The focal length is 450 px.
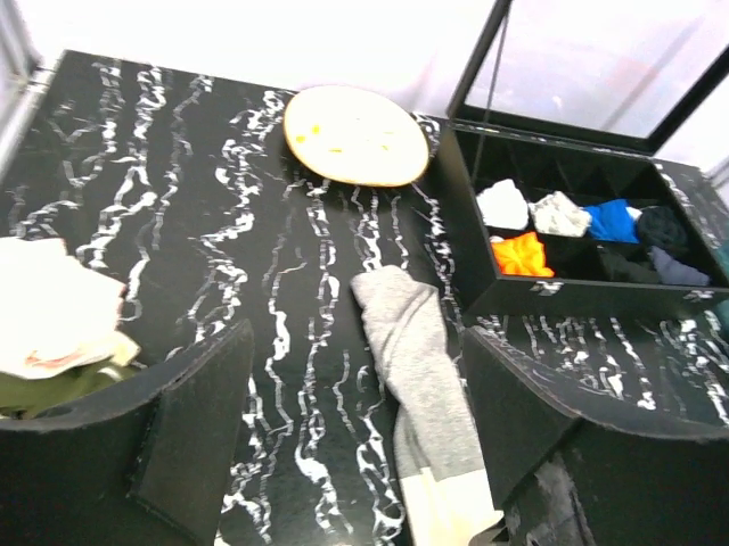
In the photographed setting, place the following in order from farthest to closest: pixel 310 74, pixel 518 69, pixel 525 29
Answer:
pixel 310 74, pixel 518 69, pixel 525 29

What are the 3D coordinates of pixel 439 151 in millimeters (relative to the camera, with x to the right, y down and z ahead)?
(99, -170, 602)

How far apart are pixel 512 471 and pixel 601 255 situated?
20.76 inches

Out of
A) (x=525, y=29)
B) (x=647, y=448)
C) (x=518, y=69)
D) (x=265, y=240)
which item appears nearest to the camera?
(x=647, y=448)

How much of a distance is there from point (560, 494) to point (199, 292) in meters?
0.416

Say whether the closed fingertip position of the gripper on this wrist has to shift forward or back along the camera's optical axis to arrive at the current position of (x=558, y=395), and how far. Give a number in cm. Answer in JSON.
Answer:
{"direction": "back", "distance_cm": 6.3}

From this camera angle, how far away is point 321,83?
2.142 feet

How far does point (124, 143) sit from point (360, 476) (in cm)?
45.2

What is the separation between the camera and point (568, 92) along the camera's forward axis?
0.614 meters

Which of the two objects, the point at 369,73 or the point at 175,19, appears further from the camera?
the point at 369,73

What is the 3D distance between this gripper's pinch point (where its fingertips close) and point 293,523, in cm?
27.6

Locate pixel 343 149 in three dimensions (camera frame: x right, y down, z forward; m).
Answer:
(-0.031, -0.172, 0.599)

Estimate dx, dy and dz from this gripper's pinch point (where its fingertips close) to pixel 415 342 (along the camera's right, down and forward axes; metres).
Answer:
(0.051, 0.047, 0.299)

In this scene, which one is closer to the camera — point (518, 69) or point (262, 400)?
point (262, 400)

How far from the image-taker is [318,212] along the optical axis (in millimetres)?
539

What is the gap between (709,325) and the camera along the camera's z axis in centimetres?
61.5

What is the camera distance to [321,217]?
53.5 cm

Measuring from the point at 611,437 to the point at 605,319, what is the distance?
1.899ft

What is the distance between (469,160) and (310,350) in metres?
0.335

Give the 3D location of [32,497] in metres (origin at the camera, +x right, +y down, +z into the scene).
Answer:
(-0.042, 0.027, 0.055)

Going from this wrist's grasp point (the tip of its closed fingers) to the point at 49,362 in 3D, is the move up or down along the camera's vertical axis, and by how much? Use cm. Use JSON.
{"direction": "down", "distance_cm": 4.0}

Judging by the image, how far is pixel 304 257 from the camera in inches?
19.54

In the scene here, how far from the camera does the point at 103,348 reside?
344 millimetres

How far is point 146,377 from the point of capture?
0.093 m

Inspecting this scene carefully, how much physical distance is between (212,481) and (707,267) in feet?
2.242

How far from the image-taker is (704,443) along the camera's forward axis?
44 mm

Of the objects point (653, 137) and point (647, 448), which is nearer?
point (647, 448)
